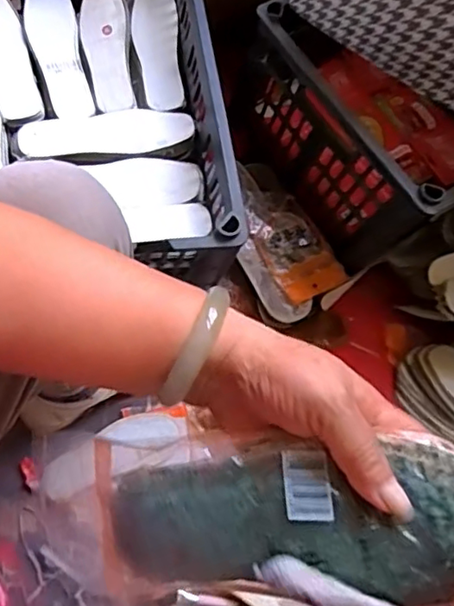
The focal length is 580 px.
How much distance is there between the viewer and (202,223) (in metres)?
0.695

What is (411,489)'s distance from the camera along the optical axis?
31.4 cm

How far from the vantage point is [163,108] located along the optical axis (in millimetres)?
745

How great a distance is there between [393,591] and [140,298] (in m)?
0.183

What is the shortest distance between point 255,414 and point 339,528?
0.209ft

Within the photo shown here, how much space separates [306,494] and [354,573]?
0.039m

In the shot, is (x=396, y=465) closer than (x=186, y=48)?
Yes

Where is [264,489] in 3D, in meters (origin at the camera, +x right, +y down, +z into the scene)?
(0.015, 0.092, 0.322)

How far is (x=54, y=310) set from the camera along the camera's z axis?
0.308 m

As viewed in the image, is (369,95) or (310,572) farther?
(369,95)

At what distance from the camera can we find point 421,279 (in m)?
0.867

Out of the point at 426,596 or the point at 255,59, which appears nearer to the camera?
the point at 426,596

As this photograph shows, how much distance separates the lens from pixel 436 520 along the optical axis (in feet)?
1.019

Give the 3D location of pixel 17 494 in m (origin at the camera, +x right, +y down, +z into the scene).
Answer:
(-0.278, 0.245, 0.763)

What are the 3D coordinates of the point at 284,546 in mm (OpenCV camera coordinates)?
(24, 116, 315)

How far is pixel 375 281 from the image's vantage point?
93.2 centimetres

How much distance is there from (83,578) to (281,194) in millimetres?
587

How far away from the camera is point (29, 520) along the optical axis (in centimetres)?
75.5

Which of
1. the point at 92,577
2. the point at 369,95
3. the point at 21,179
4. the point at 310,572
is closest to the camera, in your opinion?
the point at 310,572

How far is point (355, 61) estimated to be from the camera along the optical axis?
93.1 cm

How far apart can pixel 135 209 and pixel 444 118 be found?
1.838 feet

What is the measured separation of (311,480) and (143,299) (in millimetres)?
123

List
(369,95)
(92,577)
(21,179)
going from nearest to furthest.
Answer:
(21,179) → (92,577) → (369,95)
